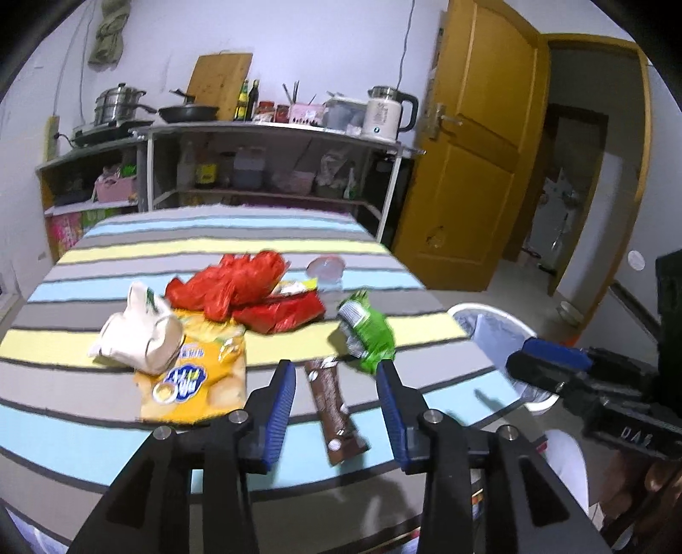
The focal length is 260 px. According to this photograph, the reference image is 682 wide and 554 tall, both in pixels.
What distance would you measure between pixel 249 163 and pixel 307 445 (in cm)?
124.5

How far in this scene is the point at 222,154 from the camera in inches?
41.13

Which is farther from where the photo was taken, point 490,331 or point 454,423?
point 490,331

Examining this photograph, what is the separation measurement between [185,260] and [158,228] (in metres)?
0.148

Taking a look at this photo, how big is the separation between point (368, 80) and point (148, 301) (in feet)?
4.898

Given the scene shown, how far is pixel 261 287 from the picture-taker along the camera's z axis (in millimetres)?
245

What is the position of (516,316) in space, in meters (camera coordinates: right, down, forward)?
(1.190, 0.127, 1.454)

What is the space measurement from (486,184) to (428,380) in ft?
4.422

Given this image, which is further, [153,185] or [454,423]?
[153,185]

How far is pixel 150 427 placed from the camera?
128mm

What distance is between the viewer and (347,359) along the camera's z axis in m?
0.227

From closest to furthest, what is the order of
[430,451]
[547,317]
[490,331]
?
[430,451] < [490,331] < [547,317]

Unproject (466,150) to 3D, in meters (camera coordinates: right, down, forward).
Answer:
(0.621, -0.712, 1.010)

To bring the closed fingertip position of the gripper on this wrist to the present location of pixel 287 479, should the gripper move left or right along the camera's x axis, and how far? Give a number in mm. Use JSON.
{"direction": "left", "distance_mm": 30}

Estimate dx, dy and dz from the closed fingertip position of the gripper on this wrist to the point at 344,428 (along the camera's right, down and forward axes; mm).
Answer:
(4, 53, 30)

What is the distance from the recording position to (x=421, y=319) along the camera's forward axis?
0.981 ft

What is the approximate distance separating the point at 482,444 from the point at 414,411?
0.090 feet

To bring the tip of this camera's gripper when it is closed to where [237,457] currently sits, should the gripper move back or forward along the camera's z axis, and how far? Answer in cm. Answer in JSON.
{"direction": "back", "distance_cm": 7.3}

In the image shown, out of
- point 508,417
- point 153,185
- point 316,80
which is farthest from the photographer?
point 316,80

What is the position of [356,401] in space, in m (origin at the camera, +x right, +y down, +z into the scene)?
(0.014, 0.080, 0.191)

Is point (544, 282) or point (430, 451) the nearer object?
point (430, 451)

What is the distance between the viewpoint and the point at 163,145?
0.808 meters

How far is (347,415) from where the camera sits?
0.173 m

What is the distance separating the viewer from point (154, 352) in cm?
14.6

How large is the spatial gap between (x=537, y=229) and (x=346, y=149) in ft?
9.143

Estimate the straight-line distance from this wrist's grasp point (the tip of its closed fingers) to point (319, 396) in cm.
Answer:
6.5

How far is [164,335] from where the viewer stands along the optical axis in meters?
0.154
